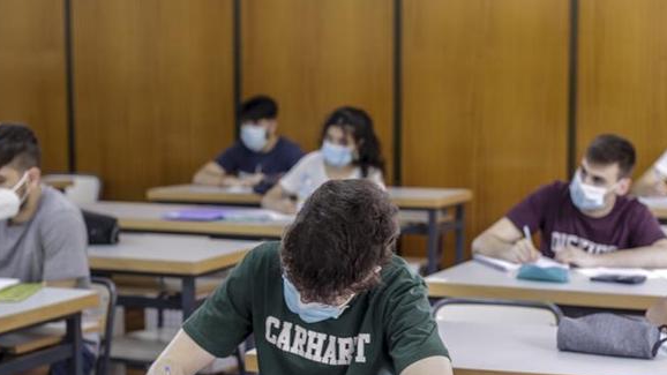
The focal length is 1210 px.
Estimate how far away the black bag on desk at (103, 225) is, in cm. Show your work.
Edge pixels: (85, 227), (120, 227)
True size ≈ 13.6 cm
Size in pixels = 120 − 85 = 35 px
Distance = focal length × true size / size in pixels = 1210 × 13.6 / 35 = 470.2 cm
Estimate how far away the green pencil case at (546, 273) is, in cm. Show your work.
Edge pixels: (517, 271), (569, 275)
True size ≈ 17.0 cm
Size in pixels = √((569 − 517)² + (275 − 271)²) = 52 px
Distance = focal length × true size / size in pixels = 1210 × 17.0 / 52 = 395.6 cm
